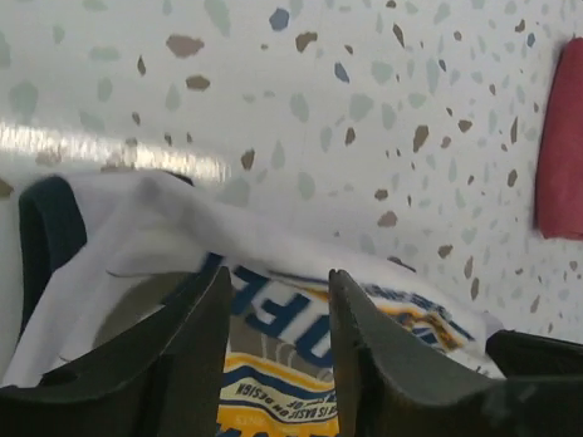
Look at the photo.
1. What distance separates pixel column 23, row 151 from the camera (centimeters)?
22.0 cm
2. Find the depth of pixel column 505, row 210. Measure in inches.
18.0 in
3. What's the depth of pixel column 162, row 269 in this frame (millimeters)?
226 mm
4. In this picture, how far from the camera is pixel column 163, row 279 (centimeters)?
22.8 cm
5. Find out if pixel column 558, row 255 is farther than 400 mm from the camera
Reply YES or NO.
YES
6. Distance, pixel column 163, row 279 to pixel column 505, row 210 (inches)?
13.8 in
